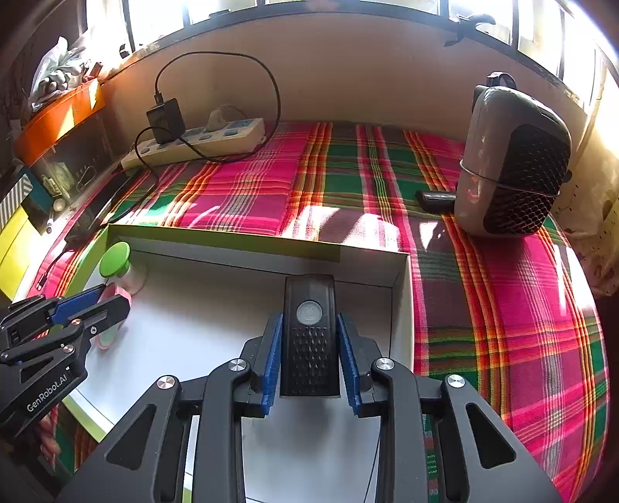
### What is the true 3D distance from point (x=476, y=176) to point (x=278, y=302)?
around 167 mm

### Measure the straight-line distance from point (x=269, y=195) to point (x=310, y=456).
around 208 mm

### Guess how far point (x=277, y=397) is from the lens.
around 110 mm

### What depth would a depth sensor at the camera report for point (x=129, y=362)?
around 118 mm

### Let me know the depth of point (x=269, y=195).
around 218 mm

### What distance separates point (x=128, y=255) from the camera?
around 139 mm

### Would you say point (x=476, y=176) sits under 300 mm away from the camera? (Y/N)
Y

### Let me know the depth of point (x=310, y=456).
around 89 mm

